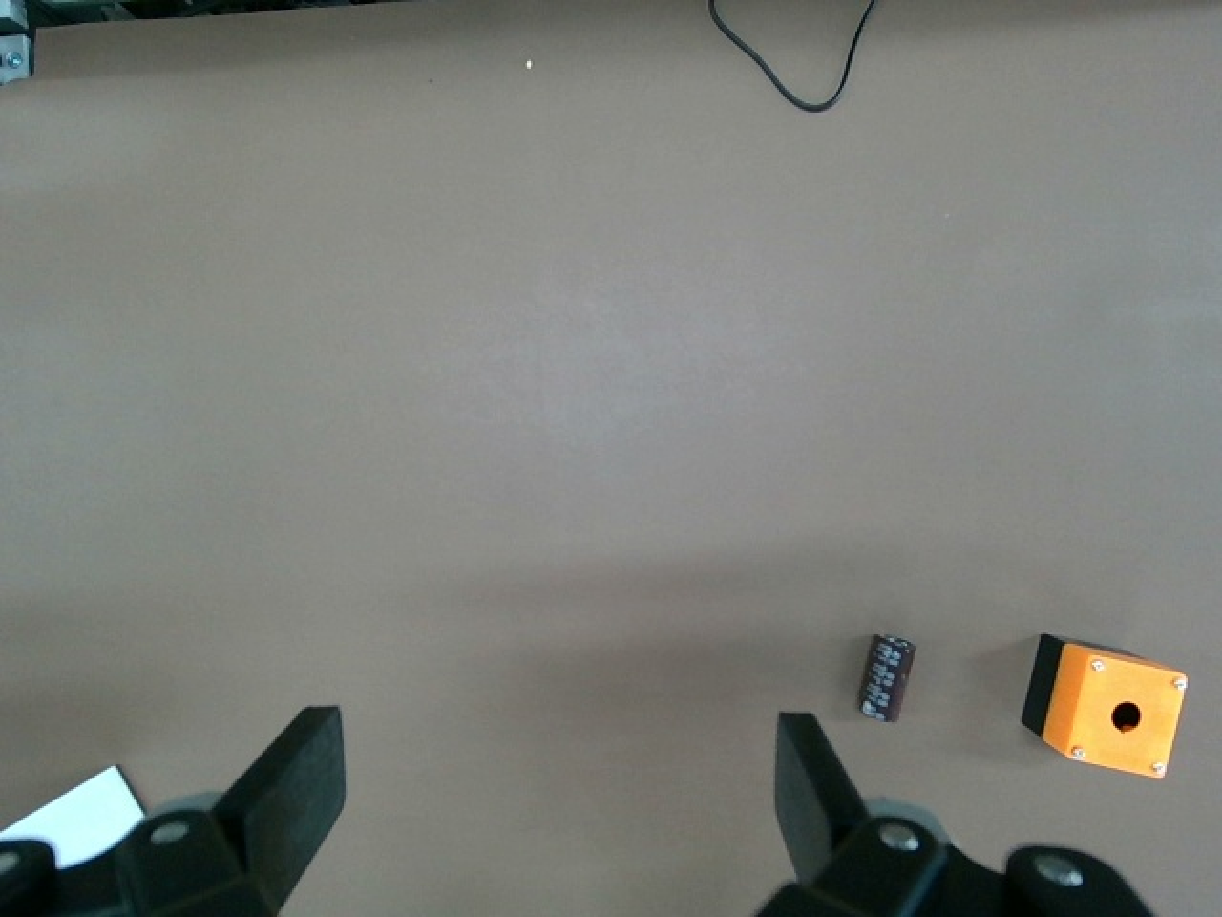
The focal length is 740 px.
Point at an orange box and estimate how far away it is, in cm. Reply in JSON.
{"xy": [1108, 707], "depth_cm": 52.2}
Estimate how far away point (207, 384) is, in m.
0.60
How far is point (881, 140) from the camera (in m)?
0.58
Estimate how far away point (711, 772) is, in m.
0.60
